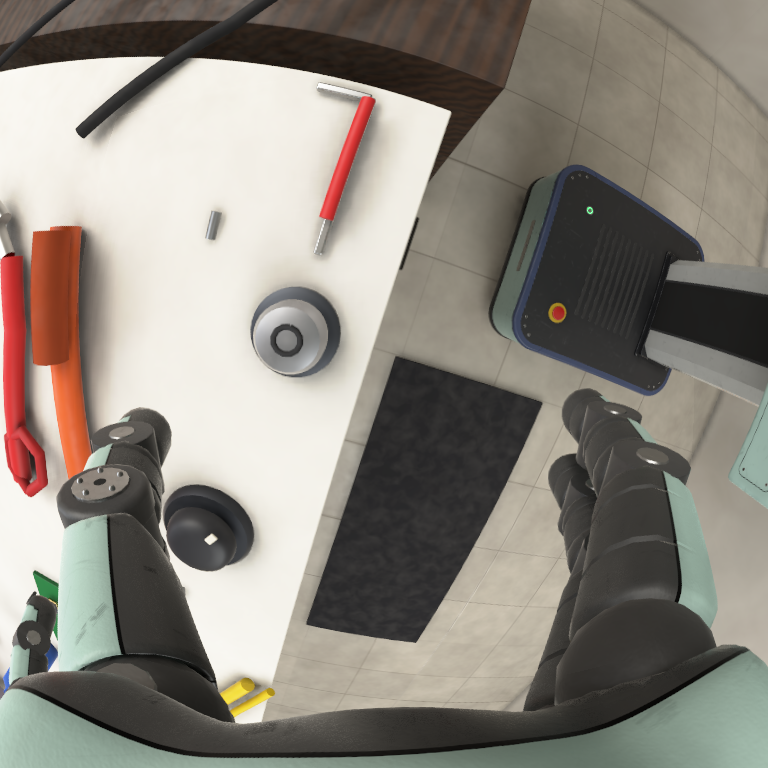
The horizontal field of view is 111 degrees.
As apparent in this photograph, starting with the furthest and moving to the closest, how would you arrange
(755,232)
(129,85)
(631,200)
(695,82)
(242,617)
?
1. (755,232)
2. (695,82)
3. (631,200)
4. (242,617)
5. (129,85)

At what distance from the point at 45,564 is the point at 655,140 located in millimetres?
1946

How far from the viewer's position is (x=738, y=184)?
1.00 meters

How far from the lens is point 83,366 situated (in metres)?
0.34

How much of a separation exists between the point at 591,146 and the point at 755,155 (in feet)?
3.21

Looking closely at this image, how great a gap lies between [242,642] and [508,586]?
131.3 centimetres

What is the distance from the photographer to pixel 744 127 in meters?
0.92

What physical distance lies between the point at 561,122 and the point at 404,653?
2.20m

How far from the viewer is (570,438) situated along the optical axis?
1.26 m

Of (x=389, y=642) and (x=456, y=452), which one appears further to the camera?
(x=389, y=642)

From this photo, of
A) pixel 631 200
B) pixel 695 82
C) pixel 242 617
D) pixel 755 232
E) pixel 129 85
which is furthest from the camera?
pixel 755 232

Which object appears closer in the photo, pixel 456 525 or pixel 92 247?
pixel 92 247

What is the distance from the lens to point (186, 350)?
34.0 centimetres

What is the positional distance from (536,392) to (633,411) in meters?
1.15

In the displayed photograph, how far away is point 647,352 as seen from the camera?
0.88 metres

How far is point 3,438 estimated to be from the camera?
13.98 inches

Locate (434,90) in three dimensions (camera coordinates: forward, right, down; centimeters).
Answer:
(38.5, 6.1, -35.6)

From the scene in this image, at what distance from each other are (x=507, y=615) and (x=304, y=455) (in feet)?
5.31

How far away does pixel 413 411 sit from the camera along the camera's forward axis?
3.870 ft

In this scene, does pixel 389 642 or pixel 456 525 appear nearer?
pixel 456 525

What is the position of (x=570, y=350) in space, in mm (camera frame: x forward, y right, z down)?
(895, 458, -82)

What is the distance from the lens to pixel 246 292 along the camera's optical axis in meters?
0.33

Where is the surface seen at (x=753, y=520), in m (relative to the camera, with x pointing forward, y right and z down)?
(0.920, 1.335, 0.493)
